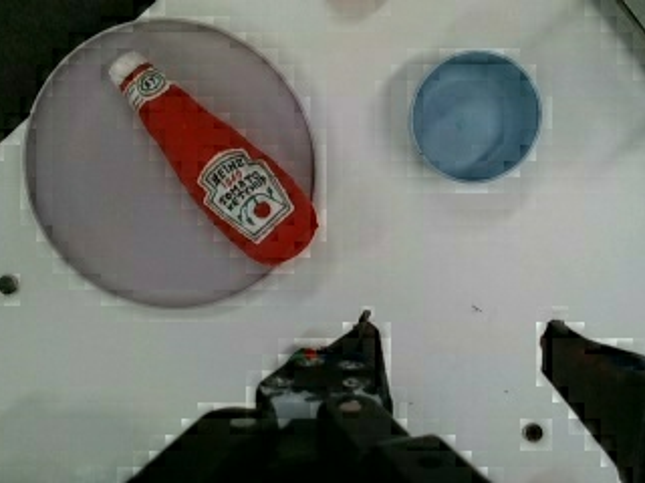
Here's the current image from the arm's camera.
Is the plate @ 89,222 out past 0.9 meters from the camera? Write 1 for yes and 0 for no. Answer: 0
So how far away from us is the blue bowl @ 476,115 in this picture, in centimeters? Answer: 54.7 centimeters.
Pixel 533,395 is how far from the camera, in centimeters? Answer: 54.8 centimeters.
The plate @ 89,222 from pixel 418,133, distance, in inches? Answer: 11.8 inches.
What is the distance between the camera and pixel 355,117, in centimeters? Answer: 55.6 centimeters.
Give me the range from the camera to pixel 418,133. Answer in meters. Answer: 0.550 meters.
